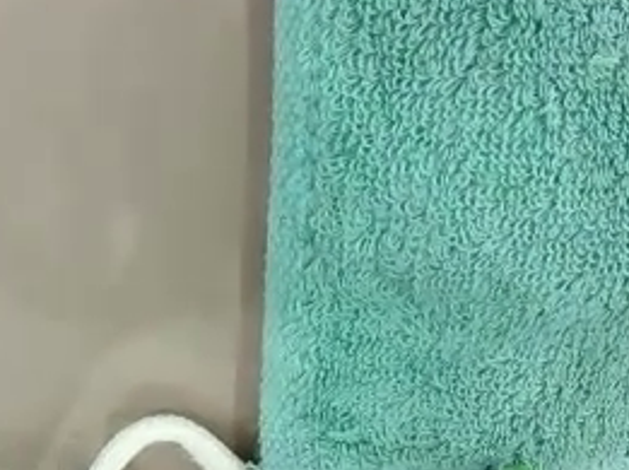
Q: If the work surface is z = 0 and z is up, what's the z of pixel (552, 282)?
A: about 0.000 m
